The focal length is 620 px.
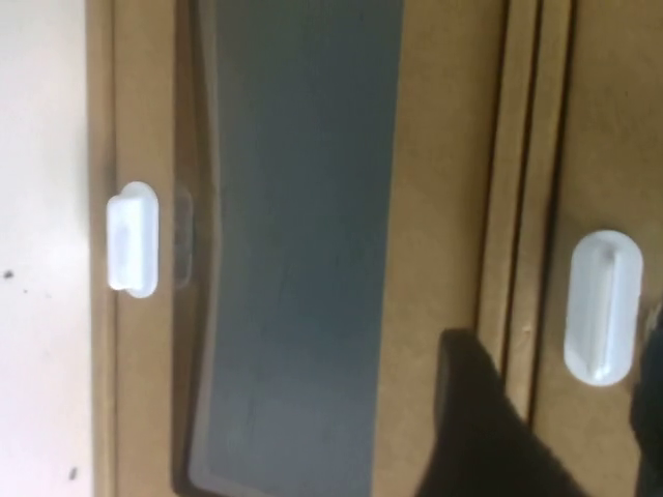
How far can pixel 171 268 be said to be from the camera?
21.6 cm

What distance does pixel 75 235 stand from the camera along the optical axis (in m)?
0.23

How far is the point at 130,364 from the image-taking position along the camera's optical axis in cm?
23.0

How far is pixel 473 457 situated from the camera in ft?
0.23

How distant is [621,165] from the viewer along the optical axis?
148 mm

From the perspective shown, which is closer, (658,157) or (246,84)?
(658,157)

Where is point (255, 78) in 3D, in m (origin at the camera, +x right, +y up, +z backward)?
(-0.021, 0.055, -0.193)

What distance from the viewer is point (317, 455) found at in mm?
202

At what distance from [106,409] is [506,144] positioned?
17.4cm

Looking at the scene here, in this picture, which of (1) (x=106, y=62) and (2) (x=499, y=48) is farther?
(1) (x=106, y=62)

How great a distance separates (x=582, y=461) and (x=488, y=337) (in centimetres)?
3.8

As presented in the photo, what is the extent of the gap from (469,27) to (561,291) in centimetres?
7.1

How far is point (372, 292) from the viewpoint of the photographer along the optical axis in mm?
182

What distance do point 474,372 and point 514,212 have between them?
76mm

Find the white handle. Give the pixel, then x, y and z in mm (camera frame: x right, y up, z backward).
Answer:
(601, 304), at (67, -12, -152)

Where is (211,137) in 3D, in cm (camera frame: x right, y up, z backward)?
(-3.6, 3.8, -20.3)

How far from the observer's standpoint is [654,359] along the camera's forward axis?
0.11 meters

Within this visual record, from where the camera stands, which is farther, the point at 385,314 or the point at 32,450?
the point at 32,450
